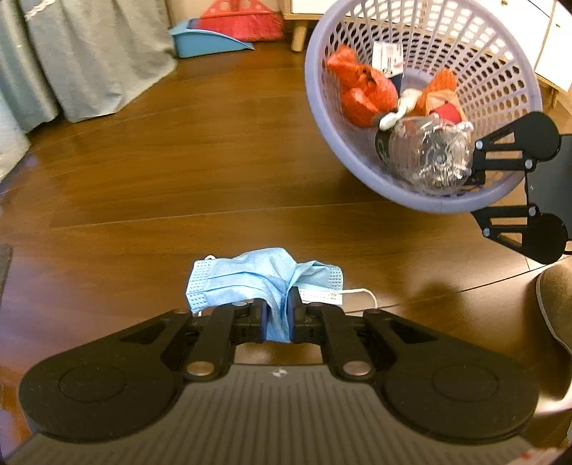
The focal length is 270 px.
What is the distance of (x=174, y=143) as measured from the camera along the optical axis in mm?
406

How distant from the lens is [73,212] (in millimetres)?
338

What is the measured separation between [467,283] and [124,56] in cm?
78.9

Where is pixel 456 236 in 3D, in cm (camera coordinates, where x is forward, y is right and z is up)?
(29.6, 22.9, -0.7)

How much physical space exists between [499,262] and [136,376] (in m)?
0.399

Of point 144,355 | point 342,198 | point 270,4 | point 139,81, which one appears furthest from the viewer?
point 270,4

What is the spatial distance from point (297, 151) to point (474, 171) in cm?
25.4

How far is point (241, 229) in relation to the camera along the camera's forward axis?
0.310m

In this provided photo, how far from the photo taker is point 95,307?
0.257m

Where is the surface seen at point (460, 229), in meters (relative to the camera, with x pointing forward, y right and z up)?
(0.301, 0.241, 0.002)

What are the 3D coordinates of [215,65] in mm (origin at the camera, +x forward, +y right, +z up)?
(580, -168, 425)

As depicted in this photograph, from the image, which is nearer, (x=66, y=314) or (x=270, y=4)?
(x=66, y=314)

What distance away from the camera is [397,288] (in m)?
0.265

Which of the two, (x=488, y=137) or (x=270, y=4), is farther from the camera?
(x=270, y=4)

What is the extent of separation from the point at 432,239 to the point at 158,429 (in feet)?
1.097

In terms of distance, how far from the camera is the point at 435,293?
0.848 feet

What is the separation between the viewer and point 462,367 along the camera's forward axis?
0.052m

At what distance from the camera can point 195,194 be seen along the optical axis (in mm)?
342

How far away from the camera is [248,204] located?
0.330m

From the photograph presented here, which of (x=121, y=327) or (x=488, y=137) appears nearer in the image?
(x=488, y=137)

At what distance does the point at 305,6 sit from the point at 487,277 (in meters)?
0.671

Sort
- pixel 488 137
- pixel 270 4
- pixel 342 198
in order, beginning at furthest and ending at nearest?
1. pixel 270 4
2. pixel 342 198
3. pixel 488 137

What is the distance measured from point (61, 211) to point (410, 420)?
1.661 feet
